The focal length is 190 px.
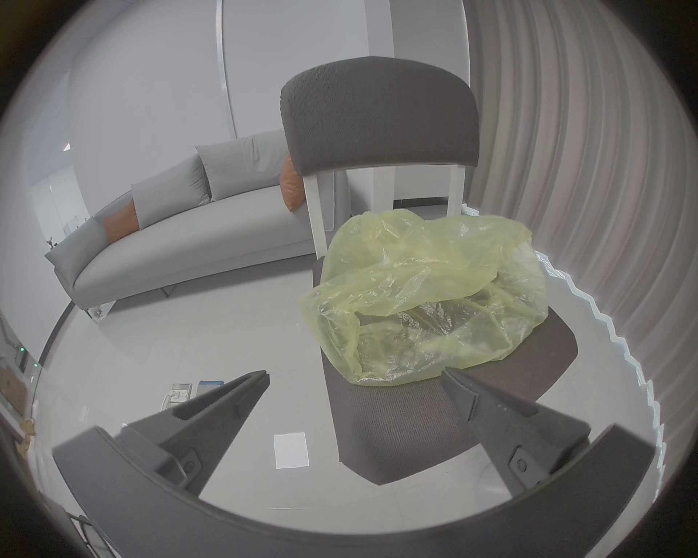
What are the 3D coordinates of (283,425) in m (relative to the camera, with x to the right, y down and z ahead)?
(-0.215, 0.460, 0.488)

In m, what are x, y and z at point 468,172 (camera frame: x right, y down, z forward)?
(1.183, -1.086, 1.534)

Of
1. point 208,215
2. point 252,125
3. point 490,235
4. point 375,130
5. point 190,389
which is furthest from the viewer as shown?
point 252,125

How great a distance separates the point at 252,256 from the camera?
0.916m

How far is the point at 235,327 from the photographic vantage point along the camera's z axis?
2.601 feet

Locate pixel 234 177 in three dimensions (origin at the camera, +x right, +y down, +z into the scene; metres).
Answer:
(-0.763, -0.679, 1.023)

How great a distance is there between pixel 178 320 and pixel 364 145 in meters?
1.220

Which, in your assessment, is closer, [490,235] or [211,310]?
[490,235]

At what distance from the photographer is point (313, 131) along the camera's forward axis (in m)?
0.256

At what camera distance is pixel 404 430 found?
0.149 m

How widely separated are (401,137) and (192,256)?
41.70 inches

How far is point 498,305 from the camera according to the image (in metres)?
0.213

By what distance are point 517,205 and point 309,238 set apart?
1.604 meters

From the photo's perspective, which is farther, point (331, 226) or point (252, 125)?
point (252, 125)

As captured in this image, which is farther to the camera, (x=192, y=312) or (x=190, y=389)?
(x=192, y=312)

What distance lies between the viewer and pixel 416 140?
0.946ft

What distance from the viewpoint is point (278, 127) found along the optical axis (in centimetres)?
113.4

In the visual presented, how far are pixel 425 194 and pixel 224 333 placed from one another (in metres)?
1.958

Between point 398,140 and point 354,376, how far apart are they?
0.375 m

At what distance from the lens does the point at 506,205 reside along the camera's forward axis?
1.226 m

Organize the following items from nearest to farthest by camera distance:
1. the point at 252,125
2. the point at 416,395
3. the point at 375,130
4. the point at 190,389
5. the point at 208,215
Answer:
1. the point at 416,395
2. the point at 375,130
3. the point at 190,389
4. the point at 208,215
5. the point at 252,125

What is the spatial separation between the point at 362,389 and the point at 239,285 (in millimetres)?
1079

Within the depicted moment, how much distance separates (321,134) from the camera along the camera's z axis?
0.261 metres
